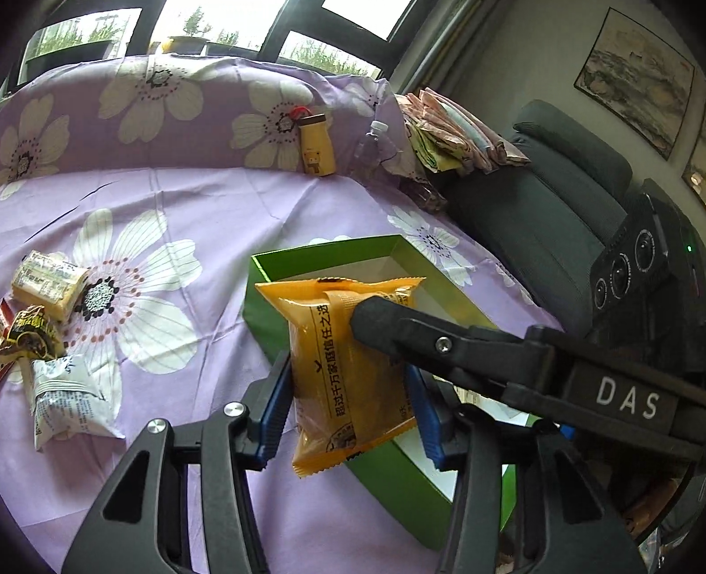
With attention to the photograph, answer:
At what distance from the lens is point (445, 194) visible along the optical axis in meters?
0.86

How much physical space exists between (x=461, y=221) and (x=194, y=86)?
2.698 ft

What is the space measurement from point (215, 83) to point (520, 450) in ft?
2.04

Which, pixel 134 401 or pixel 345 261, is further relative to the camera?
pixel 345 261

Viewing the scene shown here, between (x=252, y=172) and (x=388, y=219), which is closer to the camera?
(x=252, y=172)

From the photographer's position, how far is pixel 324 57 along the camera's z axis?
3.243 feet

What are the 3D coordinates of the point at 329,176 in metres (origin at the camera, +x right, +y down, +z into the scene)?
(-0.052, -0.240, 0.564)

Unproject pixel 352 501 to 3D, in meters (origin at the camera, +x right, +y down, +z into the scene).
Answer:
(-0.001, 0.156, 0.154)

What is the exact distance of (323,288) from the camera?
0.346 ft

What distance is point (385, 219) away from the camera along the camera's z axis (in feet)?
1.71

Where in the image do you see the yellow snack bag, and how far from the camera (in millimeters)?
(350,372), 99 millimeters

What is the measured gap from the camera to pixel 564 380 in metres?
0.04

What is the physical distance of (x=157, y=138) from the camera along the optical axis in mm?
348

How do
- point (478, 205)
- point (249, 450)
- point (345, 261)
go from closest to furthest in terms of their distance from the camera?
point (249, 450), point (345, 261), point (478, 205)

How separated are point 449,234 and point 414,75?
986mm

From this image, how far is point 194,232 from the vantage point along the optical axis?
287 mm

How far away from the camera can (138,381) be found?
5.98 inches

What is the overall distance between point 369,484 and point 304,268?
0.19 m
